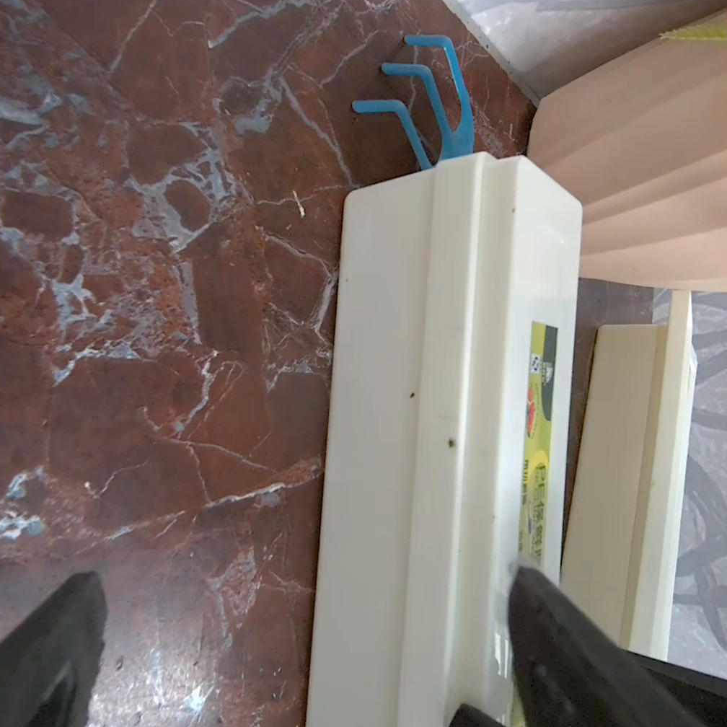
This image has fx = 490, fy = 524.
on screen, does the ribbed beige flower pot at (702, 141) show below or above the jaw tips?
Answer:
above
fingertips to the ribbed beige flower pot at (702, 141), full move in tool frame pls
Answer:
right 9.7 in; up 1.8 in; forward 9.8 in
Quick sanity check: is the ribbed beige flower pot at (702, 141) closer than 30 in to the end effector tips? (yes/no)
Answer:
yes
